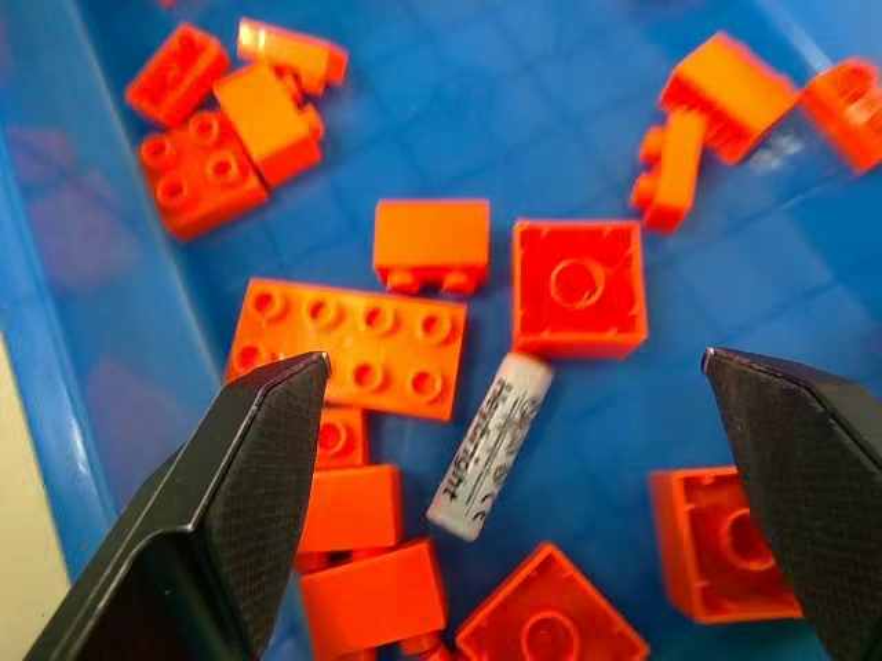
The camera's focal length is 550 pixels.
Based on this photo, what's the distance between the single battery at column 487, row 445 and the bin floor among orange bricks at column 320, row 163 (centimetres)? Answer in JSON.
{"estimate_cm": 10.2}
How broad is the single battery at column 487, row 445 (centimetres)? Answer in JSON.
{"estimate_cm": 1.3}
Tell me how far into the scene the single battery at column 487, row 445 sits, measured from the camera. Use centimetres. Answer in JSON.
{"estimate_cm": 13.3}
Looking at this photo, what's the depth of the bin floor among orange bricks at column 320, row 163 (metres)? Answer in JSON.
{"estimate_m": 0.171}
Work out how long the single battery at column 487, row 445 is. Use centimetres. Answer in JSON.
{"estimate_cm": 4.7}
